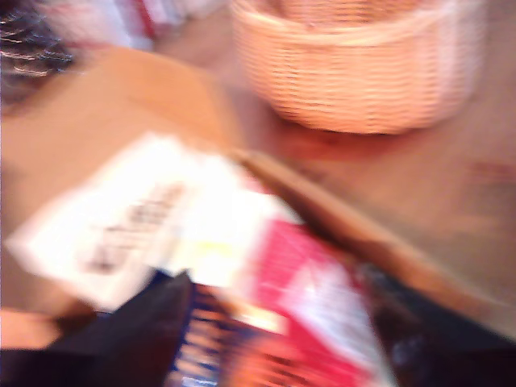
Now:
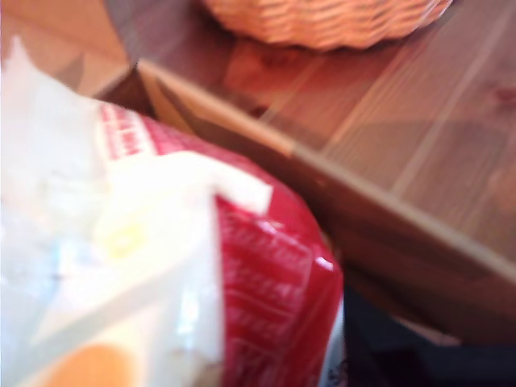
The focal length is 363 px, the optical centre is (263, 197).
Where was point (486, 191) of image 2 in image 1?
out of view
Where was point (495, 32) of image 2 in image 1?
out of view
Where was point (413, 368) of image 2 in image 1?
on the gripper
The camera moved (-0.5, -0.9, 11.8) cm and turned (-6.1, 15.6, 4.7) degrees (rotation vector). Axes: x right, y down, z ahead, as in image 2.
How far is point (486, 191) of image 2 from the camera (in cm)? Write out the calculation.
In image 1: out of view, so can't triangulate
Depth ≈ 20.1 cm
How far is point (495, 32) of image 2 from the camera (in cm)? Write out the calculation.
In image 1: out of view, so can't triangulate
Depth ≈ 26.8 cm
